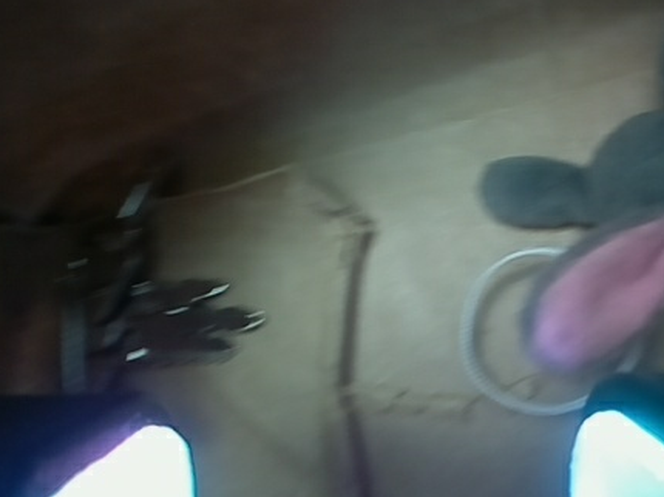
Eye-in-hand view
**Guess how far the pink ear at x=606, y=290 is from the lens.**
Roughly 6.8 centimetres

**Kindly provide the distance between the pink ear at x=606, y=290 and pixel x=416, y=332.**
Roughly 5.0 centimetres

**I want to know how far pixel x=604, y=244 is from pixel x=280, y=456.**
Roughly 8.6 centimetres

